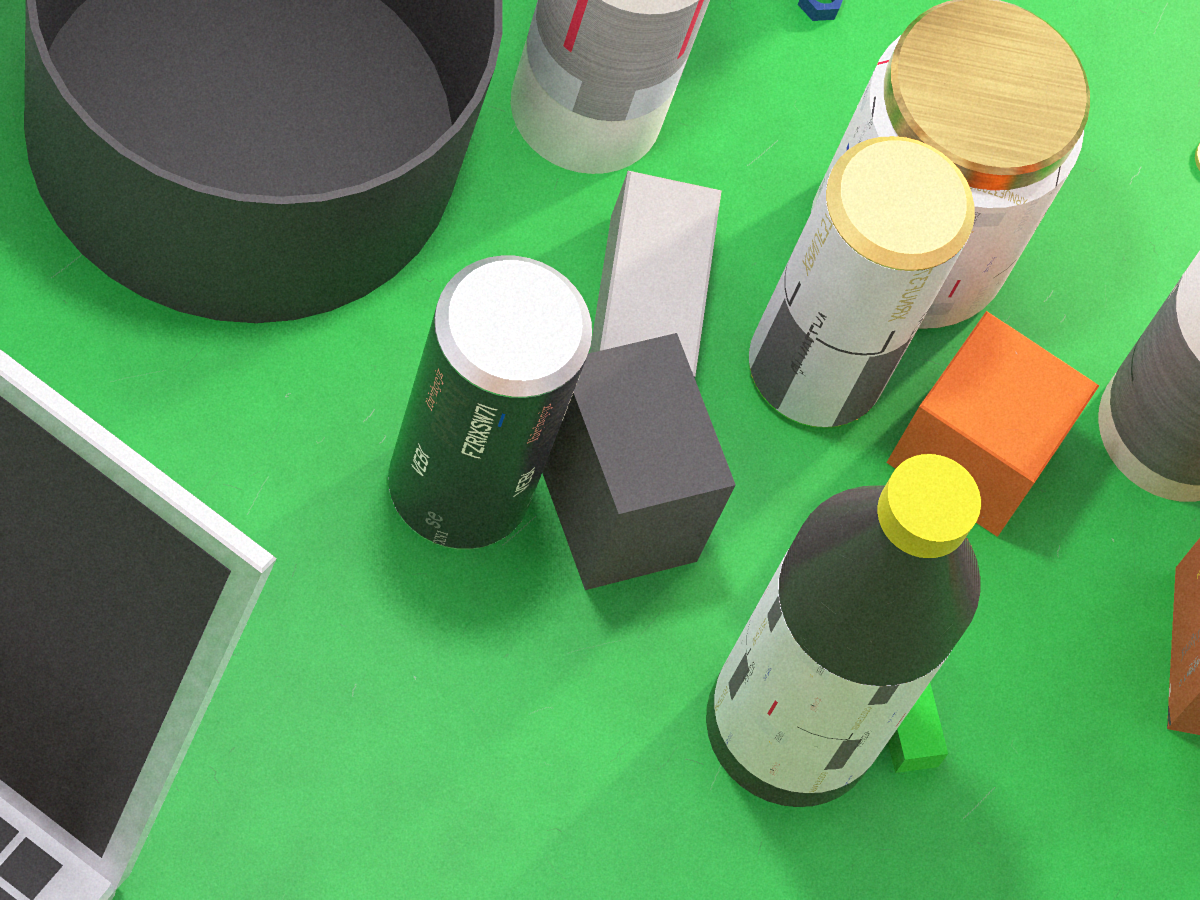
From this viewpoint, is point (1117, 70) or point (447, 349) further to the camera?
point (1117, 70)

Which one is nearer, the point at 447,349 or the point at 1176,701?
the point at 447,349

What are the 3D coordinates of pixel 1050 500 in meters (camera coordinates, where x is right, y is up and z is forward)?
(0.170, -0.019, 1.344)

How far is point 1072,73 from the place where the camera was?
1282 mm

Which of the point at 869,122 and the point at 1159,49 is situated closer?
the point at 869,122

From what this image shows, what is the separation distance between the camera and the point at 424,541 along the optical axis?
1290mm

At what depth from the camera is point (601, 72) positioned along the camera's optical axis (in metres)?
1.304

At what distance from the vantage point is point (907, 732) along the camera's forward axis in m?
1.277

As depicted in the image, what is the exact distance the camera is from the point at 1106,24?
4.734 feet

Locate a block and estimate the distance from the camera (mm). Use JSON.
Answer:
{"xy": [656, 264], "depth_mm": 1314}

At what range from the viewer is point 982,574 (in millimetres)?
1325

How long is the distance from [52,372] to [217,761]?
161 mm

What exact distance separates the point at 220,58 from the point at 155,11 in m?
0.031

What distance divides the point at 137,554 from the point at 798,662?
0.742 feet

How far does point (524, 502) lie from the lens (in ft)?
4.172

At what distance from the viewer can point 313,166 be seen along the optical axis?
1344 millimetres

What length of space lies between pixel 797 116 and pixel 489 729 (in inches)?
11.45

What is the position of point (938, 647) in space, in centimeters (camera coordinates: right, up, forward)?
(11.0, -6.4, 115.2)
